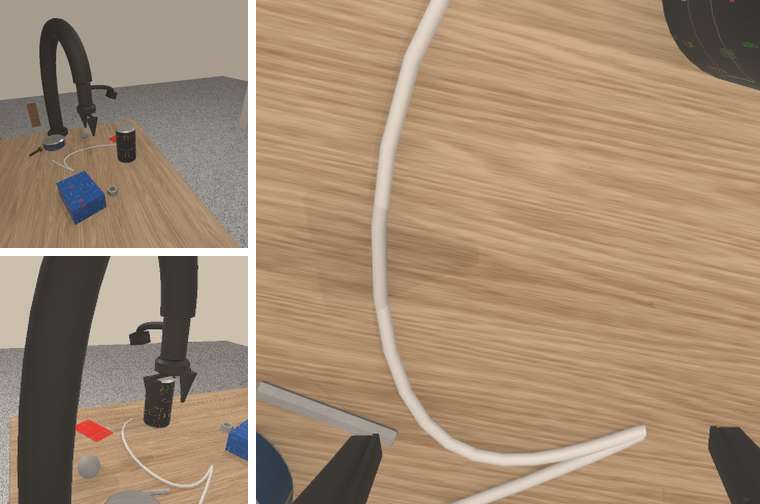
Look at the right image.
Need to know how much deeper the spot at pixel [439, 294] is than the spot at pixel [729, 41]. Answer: About 97 millimetres.
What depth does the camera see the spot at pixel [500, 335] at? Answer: About 236 millimetres.
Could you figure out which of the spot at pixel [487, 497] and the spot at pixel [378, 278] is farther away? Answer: The spot at pixel [487, 497].
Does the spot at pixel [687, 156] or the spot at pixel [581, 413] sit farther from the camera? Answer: The spot at pixel [581, 413].
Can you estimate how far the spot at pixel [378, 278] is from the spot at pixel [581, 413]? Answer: About 110 millimetres.
